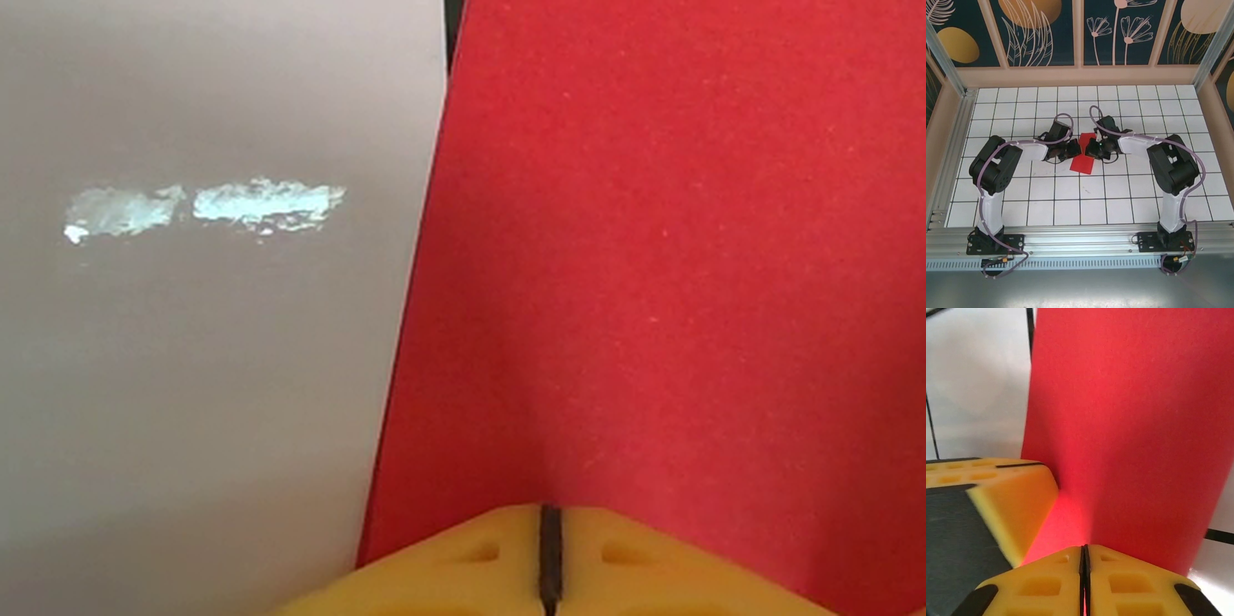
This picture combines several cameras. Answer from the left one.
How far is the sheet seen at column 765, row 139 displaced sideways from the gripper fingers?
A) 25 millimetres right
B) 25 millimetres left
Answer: A
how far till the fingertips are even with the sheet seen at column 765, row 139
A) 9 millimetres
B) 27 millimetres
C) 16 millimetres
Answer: B
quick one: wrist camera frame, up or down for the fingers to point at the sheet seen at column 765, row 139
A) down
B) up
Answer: B
